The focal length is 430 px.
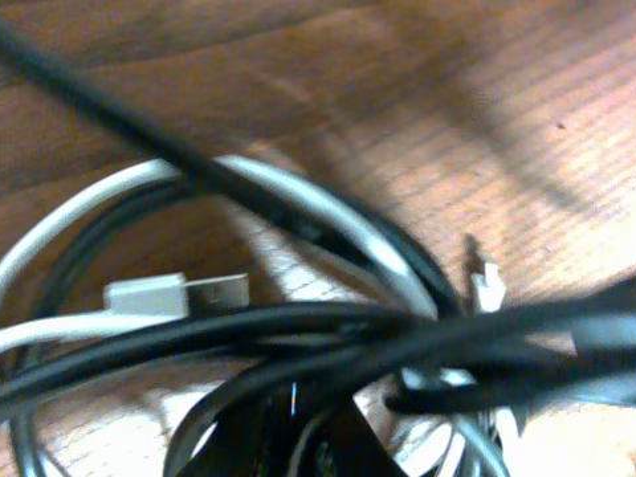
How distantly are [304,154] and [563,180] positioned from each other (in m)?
0.075

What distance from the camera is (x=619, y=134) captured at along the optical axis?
124mm

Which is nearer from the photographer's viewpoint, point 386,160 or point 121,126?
point 121,126

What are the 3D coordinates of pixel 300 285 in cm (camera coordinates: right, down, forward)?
(-0.4, 1.1, 10.1)

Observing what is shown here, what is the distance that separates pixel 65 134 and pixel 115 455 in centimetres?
7.1

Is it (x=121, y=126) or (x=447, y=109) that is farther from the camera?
(x=447, y=109)

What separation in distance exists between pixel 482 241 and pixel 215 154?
0.073 meters

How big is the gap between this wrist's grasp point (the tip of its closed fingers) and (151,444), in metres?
0.035

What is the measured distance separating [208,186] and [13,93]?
3.8cm

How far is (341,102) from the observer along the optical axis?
94 mm

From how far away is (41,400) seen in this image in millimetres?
79

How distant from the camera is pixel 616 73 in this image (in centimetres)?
11.8

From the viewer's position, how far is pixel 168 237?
0.088 metres

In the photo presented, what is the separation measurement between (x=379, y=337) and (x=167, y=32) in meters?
0.073

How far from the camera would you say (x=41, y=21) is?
0.235 ft

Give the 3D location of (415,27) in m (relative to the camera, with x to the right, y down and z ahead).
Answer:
(0.021, -0.047, 0.096)

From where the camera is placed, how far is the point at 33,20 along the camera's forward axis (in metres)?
0.071

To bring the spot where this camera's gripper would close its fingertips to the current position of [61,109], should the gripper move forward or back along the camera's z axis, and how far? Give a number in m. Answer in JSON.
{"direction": "back", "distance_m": 0.019}

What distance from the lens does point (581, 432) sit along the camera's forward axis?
0.151 meters

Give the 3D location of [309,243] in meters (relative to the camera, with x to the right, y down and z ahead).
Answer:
(-0.002, 0.001, 0.098)

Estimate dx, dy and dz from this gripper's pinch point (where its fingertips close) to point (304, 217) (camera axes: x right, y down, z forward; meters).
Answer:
(0.003, -0.038, 0.000)

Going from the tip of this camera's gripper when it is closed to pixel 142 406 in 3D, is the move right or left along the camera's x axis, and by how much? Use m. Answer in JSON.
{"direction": "left", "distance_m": 0.033}

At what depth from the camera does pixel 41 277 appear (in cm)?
8.1
